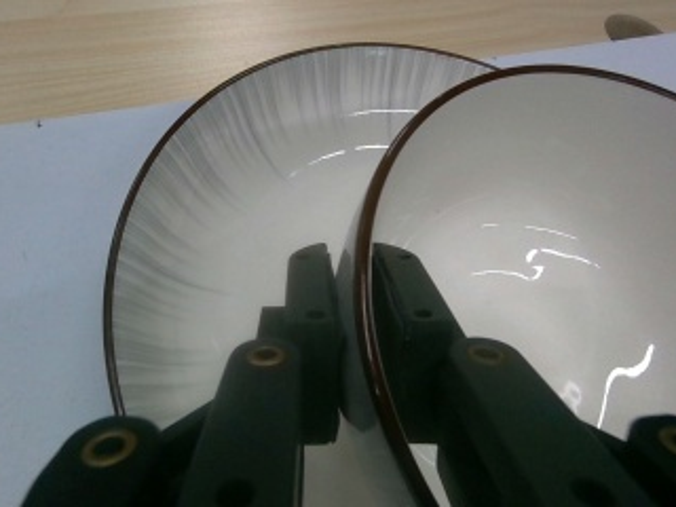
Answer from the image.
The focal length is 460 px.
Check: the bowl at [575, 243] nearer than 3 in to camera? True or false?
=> False
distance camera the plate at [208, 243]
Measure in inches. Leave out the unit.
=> 5.1
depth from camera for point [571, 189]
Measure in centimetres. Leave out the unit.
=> 13.8
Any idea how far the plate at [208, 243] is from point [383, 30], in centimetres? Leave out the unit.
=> 18.2
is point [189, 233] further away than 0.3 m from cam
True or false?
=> False
